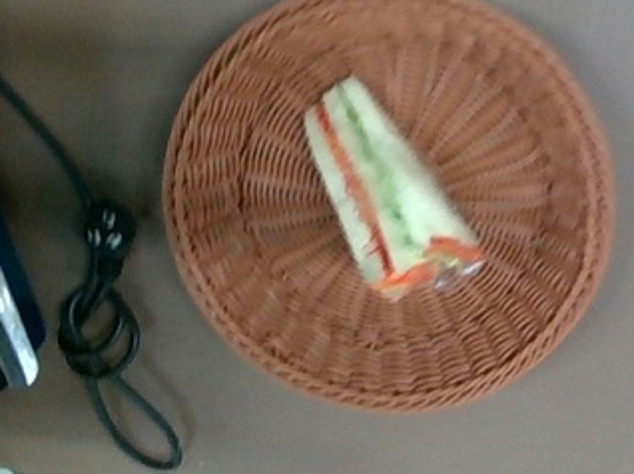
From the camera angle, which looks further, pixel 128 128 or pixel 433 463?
pixel 433 463

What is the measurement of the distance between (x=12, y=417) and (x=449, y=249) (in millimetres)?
415

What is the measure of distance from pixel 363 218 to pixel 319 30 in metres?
0.13

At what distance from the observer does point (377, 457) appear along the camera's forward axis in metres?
0.63

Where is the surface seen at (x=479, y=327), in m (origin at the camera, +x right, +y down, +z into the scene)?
(0.117, 0.065, 0.549)

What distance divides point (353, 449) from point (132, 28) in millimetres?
359

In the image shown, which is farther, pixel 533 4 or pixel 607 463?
pixel 607 463

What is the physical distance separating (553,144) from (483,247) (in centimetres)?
8.9

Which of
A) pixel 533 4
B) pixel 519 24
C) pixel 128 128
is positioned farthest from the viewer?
pixel 128 128

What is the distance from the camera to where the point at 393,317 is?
0.57 metres

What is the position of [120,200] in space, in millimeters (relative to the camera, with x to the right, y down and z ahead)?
(-141, -28, 598)

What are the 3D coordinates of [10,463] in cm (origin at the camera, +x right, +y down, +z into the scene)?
(-24.8, 18.6, 69.8)

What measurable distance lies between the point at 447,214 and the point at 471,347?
12.4 centimetres

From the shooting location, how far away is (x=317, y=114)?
0.52 metres

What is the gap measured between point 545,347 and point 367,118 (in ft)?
0.64

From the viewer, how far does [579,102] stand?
17.89 inches

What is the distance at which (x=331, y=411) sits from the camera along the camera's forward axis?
0.62m

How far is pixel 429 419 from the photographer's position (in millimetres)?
610

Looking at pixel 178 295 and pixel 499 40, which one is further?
pixel 178 295

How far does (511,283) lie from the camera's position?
543mm

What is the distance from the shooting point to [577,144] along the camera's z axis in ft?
1.55

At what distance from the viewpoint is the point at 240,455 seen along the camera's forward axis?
25.74 inches

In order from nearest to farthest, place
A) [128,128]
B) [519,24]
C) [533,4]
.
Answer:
[519,24] → [533,4] → [128,128]
